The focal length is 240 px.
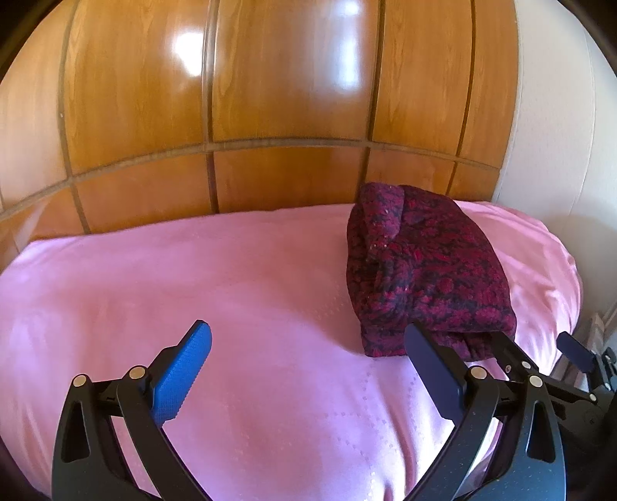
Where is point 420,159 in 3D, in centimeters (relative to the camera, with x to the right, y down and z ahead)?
(33.9, -29.4, 62.2)

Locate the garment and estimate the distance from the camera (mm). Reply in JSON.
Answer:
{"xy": [428, 266], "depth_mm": 199}

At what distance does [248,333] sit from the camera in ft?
0.828

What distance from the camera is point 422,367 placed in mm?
88

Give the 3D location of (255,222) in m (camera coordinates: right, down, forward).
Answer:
(-0.110, -0.068, 0.479)

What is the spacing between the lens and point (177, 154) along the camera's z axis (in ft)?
1.415

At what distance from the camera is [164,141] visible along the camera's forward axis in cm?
40.2

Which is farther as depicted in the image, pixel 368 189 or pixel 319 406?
pixel 368 189

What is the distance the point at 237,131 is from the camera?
44.7 centimetres

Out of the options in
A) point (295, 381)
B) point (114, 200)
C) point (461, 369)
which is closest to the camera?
point (461, 369)

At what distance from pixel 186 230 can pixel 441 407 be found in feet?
1.642

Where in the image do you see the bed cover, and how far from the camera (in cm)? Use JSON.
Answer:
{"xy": [193, 278], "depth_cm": 32.3}

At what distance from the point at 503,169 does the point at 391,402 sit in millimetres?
1063

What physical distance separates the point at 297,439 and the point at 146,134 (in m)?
0.586

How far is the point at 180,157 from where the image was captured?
17.23 inches

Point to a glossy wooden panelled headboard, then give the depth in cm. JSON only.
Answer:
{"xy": [270, 116], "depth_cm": 44.7}

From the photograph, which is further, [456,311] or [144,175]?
[144,175]

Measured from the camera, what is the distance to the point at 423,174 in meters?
0.658

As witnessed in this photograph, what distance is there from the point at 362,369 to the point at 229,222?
1.266ft

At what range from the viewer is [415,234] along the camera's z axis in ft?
0.774
